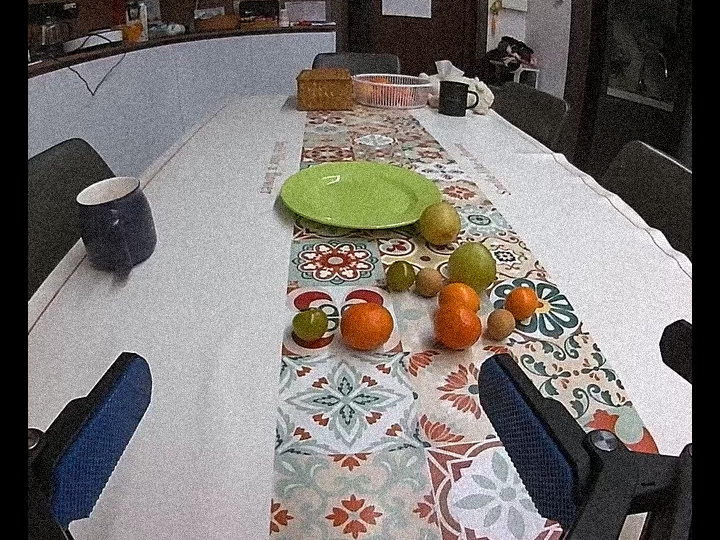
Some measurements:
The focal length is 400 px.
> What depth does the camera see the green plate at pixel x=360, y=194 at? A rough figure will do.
2 feet.
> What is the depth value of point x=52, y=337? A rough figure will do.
1 foot.
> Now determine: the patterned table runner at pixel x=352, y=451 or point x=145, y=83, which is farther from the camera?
Point x=145, y=83.
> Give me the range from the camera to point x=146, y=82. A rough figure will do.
5 feet.
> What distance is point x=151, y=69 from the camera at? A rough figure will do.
5 feet.
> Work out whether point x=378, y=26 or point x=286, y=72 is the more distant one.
Point x=378, y=26.
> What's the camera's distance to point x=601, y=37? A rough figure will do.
5 feet.
